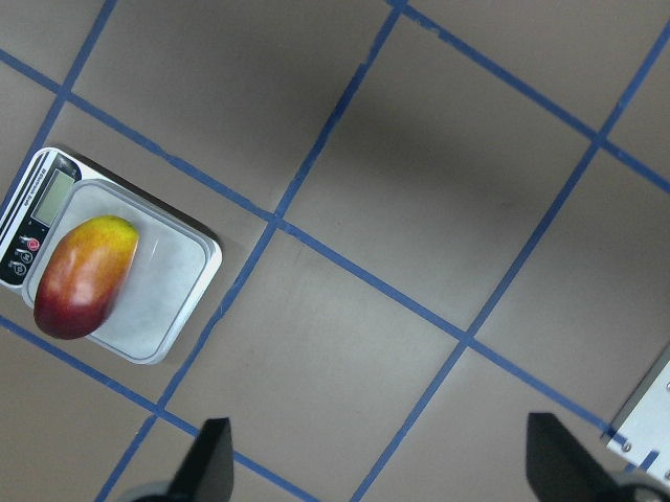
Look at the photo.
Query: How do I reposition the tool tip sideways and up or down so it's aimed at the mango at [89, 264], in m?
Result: 0.221 metres left, 0.020 metres up
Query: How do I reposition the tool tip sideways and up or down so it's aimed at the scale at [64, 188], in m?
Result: 0.279 metres left, 0.084 metres up
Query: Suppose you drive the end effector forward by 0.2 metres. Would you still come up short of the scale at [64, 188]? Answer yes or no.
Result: yes
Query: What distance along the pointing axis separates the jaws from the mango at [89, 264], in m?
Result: about 0.245 metres
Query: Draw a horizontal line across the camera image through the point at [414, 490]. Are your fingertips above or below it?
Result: above
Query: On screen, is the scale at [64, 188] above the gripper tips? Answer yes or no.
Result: yes
